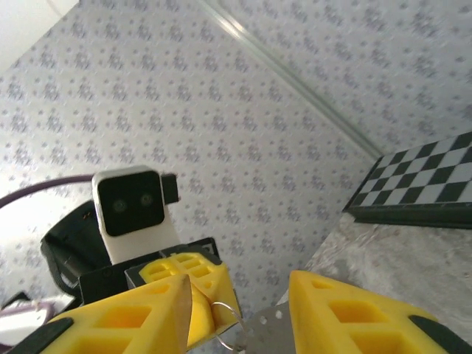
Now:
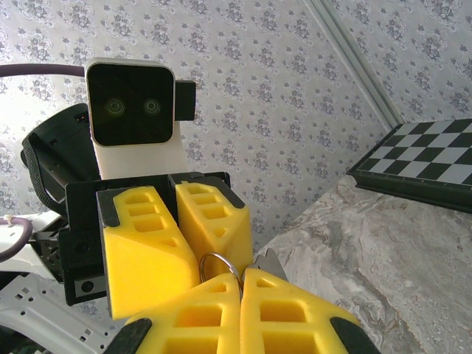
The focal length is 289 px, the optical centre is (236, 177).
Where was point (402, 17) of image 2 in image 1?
[352, 71]
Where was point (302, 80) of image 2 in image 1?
[285, 135]
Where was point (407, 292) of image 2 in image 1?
hidden
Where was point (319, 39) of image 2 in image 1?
[292, 99]
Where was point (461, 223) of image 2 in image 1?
[446, 238]
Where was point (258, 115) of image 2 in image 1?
[252, 174]
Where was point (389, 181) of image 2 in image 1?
[379, 211]
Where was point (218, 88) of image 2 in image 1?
[212, 157]
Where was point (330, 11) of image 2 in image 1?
[295, 75]
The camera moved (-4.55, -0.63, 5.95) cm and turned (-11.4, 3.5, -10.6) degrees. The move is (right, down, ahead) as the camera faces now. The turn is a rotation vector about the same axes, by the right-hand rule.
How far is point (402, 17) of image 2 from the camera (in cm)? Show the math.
Match in image 1: (352, 71)
Lens distortion: small
Without the rotation = (352, 71) rotated by (11.4, -3.5, 10.6) degrees = (365, 28)
Parallax in x = 365 - 402 = -37 px
Pixels from centre = 365 - 236 = 129 px
Depth = (focal length * move right - pixels from centre * move ahead) / parallax = (289 * (-4.55) - 129 * 5.95) / (-37) = (-1314.95 - 767.55) / (-37) = -2082.5 / (-37) = 56.3 cm
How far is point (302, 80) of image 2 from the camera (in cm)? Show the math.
Match in image 1: (285, 135)
Lens distortion: small
Without the rotation = (285, 135) rotated by (11.4, -3.5, 10.6) degrees = (281, 83)
Parallax in x = 281 - 302 = -21 px
Pixels from centre = 281 - 236 = 45 px
Depth = (focal length * move right - pixels from centre * move ahead) / parallax = (289 * (-4.55) - 45 * 5.95) / (-21) = (-1314.95 - 267.75) / (-21) = -1582.7 / (-21) = 75.4 cm
